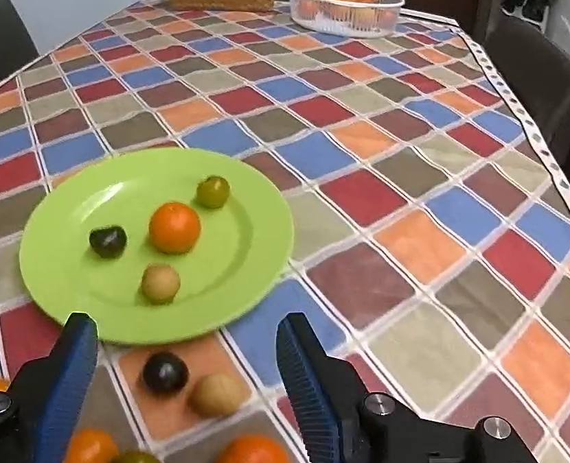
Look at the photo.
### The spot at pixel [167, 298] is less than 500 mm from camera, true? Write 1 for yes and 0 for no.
1

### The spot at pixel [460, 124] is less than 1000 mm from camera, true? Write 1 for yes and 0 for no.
1

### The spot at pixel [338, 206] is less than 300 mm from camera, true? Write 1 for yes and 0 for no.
0

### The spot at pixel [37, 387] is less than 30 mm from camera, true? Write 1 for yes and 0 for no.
0

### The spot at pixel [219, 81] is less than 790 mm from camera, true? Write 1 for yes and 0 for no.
1

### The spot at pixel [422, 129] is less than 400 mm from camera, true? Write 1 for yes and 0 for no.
0

